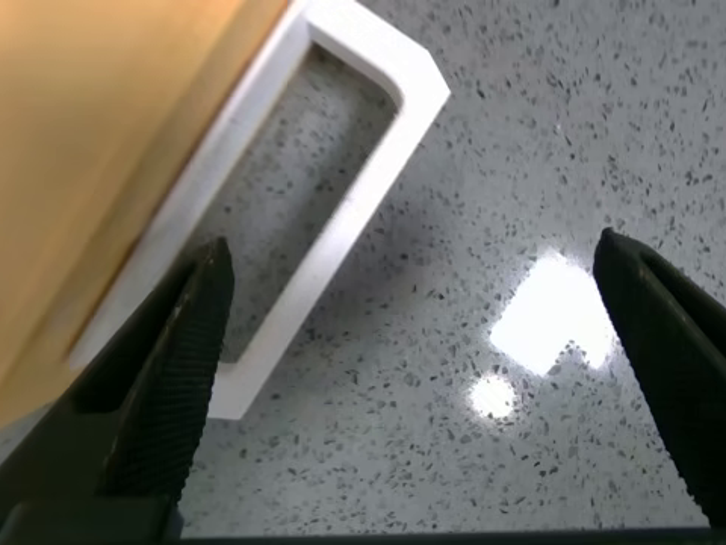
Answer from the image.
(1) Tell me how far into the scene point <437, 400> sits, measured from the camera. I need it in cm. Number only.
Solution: 20.9
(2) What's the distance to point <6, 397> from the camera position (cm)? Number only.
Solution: 13.8
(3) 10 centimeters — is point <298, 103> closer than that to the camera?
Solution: no
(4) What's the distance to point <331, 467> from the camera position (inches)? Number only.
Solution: 8.3
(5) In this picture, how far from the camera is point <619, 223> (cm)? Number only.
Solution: 20.6
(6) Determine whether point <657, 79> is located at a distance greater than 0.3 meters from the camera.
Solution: no
